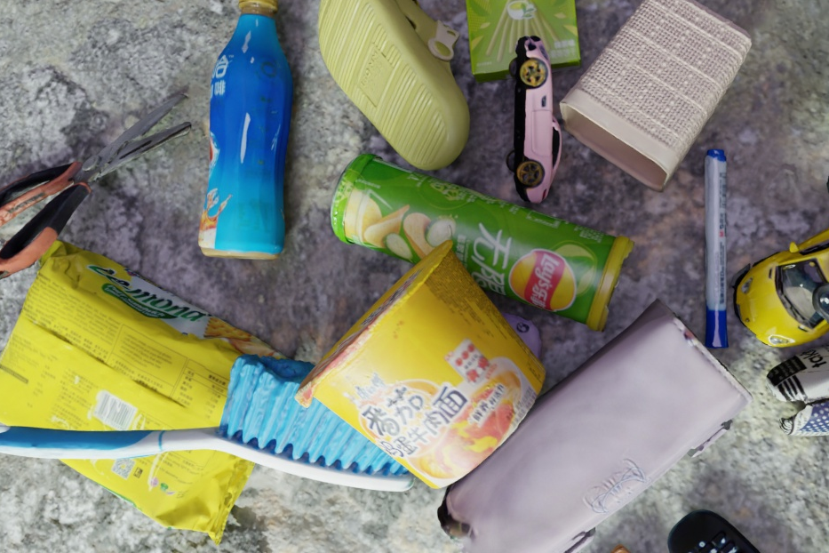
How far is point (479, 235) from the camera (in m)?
0.568
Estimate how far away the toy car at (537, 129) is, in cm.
60.0
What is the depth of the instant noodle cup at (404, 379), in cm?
53.6
